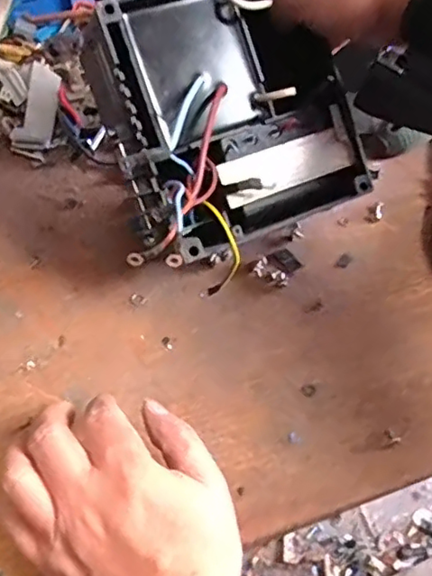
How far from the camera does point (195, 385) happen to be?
368 mm

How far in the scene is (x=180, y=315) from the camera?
1.283 ft

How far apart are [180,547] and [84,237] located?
234mm

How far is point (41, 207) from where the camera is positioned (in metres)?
0.44

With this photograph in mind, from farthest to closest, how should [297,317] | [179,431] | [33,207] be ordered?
[33,207]
[297,317]
[179,431]

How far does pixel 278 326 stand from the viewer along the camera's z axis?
39.1 centimetres

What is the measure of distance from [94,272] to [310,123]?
0.567ft

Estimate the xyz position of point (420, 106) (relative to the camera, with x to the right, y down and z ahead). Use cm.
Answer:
(11.5, -10.2, 34.1)

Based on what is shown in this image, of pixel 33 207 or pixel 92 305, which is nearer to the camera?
pixel 92 305

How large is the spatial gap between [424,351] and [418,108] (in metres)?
0.15

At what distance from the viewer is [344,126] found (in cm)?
36.8

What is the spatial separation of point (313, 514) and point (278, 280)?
14.8 centimetres

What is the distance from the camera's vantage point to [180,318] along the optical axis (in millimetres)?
389

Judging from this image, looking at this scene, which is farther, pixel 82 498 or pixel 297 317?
pixel 297 317

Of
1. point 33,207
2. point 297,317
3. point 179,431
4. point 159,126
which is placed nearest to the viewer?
point 179,431

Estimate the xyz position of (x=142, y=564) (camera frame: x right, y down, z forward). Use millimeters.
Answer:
(-32, 119, 263)

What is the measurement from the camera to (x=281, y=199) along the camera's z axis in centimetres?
36.8

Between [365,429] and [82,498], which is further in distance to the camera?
[365,429]

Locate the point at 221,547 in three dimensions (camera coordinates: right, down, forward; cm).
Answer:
(0.2, 11.8, 27.9)

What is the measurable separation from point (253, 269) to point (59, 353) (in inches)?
5.55

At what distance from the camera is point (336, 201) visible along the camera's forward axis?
0.38 m

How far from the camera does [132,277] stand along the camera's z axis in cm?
40.6

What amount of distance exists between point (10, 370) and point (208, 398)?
122 millimetres
